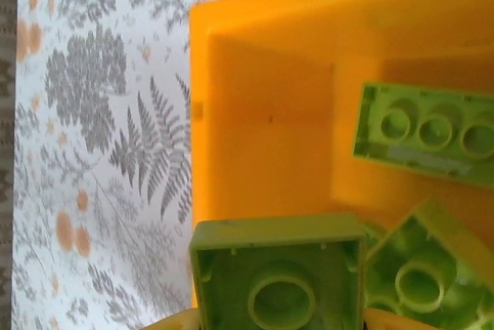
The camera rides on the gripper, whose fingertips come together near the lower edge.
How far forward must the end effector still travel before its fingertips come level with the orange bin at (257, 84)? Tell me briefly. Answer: I'd say 3.1 inches.
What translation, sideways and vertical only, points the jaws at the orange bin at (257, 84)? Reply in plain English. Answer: 0.3 inches to the left and 1.6 inches up in the tool frame.
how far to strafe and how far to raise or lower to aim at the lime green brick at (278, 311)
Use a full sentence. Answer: Move the gripper 0.1 inches to the left and 0.5 inches up.
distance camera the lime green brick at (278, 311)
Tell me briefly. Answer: I'd say 3.1 inches.
